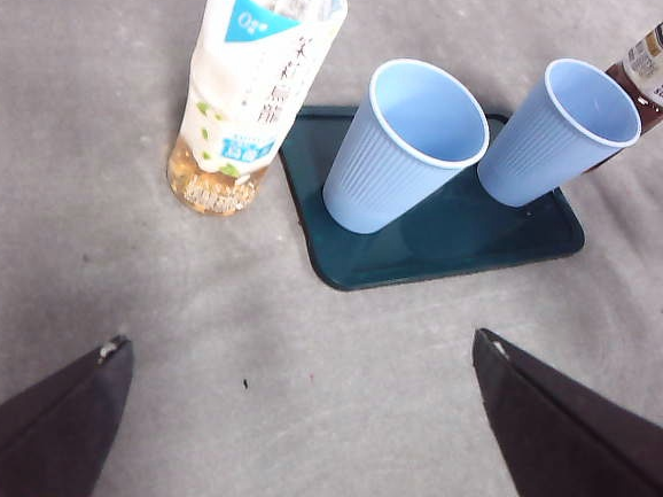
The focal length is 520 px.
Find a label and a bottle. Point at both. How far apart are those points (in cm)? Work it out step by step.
Label: pixel (644, 60), depth ≈ 42.6 cm
Bottle: pixel (277, 2), depth ≈ 23.6 cm
Difference across the image ≈ 29.1 cm
Depth difference = 42.6 - 23.6 = 19.0 cm
Straight-line distance = √(difference across the image² + depth difference²) = √(29.1² + 19.0²) = 34.8 cm
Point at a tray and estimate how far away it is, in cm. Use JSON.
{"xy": [460, 232], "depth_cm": 42.4}
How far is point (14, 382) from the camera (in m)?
0.275
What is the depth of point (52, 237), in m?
0.318
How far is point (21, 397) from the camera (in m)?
0.092
